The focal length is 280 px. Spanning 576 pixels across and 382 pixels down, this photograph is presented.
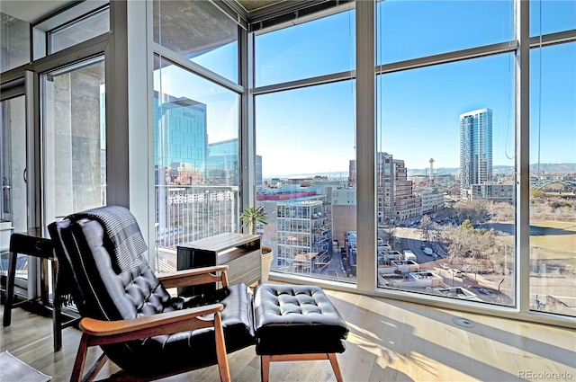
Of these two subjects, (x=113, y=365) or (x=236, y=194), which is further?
(x=236, y=194)

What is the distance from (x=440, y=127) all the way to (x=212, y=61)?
2541mm

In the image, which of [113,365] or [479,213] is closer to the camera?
[113,365]

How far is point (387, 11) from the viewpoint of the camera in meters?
2.90

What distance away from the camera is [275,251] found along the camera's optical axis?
11.8ft

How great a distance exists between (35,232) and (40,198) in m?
0.35

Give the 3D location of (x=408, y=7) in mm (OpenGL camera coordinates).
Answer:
(1206, 1843, -2822)

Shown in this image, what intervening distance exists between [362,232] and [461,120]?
1.43m

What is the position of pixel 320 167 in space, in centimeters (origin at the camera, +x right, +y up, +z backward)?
(39, 27, -330)

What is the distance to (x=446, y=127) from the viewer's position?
8.93 ft

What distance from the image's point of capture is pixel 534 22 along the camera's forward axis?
2.38 m

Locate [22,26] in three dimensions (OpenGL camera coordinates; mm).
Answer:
(-2593, 1606, -2742)

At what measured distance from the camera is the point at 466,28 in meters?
2.60

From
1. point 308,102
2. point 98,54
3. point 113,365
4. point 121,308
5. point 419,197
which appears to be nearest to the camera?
point 121,308

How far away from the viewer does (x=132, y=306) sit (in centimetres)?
157

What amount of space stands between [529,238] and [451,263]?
2.16ft

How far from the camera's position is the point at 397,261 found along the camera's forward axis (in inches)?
116

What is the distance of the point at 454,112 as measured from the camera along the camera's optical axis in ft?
8.79

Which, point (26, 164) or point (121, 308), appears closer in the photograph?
point (121, 308)

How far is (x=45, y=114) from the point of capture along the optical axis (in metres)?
2.70

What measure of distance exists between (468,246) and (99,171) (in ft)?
11.3

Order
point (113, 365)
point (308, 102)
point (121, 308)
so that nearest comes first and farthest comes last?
point (121, 308), point (113, 365), point (308, 102)

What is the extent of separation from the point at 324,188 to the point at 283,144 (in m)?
0.77
